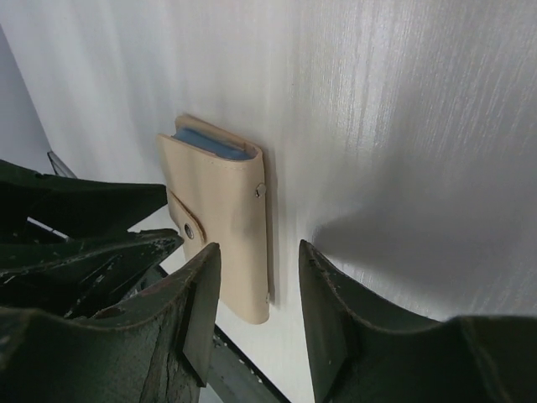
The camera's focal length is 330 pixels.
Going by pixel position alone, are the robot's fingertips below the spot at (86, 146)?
yes
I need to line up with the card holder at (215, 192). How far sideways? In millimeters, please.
22 mm to the left
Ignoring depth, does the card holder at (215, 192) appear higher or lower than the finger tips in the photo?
higher
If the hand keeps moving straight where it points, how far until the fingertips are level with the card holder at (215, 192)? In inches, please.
1.0 in
